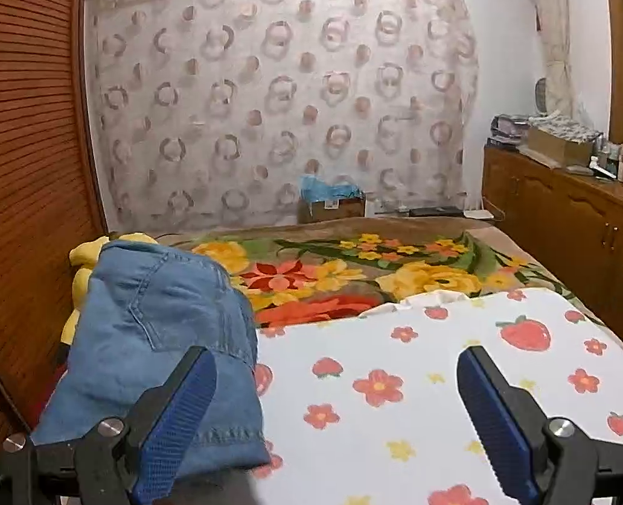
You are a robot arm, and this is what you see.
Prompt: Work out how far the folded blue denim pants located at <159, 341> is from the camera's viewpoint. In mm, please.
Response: About 296 mm

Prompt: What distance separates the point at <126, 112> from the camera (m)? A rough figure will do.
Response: About 1.80 m

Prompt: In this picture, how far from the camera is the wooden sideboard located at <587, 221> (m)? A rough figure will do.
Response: About 1.30 m

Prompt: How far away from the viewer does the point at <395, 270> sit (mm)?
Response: About 1141 mm

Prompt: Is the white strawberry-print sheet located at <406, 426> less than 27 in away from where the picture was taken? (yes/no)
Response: Yes

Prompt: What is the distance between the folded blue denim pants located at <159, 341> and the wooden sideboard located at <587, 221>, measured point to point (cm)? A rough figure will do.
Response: About 168 cm

